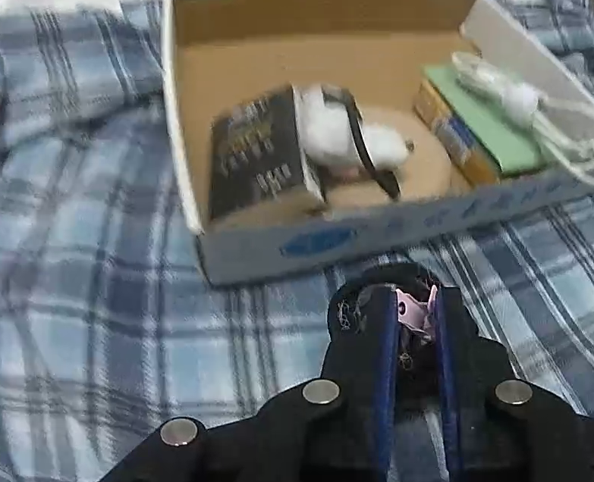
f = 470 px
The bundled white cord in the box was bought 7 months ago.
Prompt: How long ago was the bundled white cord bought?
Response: It was bought 7 months ago.

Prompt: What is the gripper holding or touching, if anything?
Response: A small pink and black item

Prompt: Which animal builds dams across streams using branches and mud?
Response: Beavers build dams across streams using branches and mud.

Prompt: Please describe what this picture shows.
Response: A dark gripper is at a small pink and black item on blue plaid fabric, in front of an open box containing a dark printed item, a white item with a black strap, a green item and a bundled white cord.

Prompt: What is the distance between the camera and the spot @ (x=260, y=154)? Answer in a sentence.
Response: The spot @ (x=260, y=154) has a depth from the camera of 19.4 centimeters.

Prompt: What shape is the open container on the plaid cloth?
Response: It is rectangular with low, upright sides.

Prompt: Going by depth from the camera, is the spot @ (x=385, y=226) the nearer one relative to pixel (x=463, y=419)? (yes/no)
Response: no

